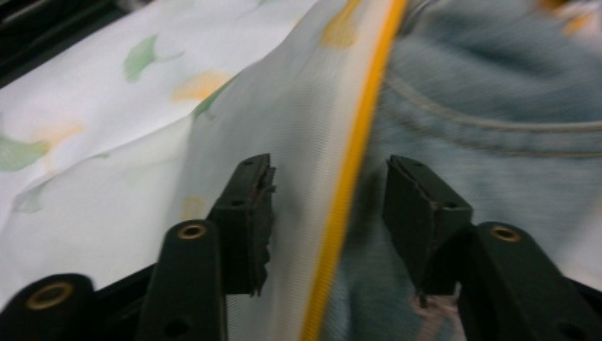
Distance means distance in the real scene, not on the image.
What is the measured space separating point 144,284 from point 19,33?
6.753ft

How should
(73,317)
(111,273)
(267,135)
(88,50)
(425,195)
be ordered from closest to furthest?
(73,317) < (425,195) < (267,135) < (111,273) < (88,50)

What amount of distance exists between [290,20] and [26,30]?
186.4 cm

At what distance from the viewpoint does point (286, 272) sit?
88 millimetres

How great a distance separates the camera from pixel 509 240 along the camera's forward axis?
0.066 meters

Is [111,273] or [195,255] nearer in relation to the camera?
[195,255]

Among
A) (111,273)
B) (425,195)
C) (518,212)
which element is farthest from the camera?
(111,273)

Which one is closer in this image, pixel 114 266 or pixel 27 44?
pixel 114 266

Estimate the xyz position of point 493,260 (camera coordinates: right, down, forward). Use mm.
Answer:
(38, 18, 60)

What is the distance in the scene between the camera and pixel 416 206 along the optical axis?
0.259ft

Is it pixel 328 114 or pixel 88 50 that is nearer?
pixel 328 114

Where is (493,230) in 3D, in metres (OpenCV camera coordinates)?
(0.044, 0.014, 0.070)

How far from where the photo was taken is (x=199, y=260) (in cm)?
6.0

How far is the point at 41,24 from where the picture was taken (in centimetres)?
153.4

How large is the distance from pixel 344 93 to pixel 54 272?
20.5 cm

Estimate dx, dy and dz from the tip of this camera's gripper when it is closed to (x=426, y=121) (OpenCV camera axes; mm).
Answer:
(42, -28, 12)

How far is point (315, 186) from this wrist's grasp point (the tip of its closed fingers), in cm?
2.5

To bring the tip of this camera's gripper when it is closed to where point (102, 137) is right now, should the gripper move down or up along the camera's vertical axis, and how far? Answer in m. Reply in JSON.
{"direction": "up", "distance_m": 0.034}

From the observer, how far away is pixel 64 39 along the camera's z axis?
151.2 centimetres

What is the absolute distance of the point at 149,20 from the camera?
0.330 m

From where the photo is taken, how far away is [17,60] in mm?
1390

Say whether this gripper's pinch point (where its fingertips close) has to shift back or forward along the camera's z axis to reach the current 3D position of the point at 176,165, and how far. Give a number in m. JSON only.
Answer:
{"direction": "forward", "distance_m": 0.109}

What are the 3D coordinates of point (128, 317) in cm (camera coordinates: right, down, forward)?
(-3.6, 3.0, 6.3)

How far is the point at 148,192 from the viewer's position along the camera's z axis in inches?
8.41

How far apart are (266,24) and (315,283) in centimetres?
28.4

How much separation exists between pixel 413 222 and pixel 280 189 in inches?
1.65

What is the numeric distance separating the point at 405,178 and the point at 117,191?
206mm
